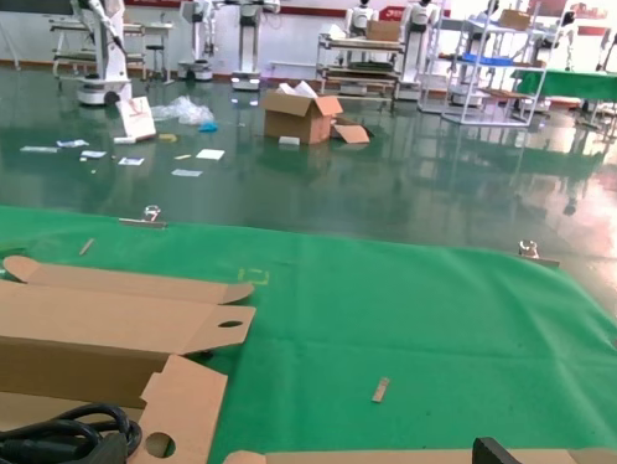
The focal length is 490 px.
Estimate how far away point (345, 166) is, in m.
3.537
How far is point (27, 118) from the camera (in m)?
4.016
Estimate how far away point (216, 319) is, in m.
0.503
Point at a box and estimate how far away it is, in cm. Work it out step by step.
Pixel: (379, 31)
Edge pixels: (367, 31), (399, 31)
Span in pixels = 399 - 367 = 32 px
True span ≈ 35.4 cm
Distance = focal length · true span / span in pixels = 490 · 35.4 / 32 = 542.1 cm
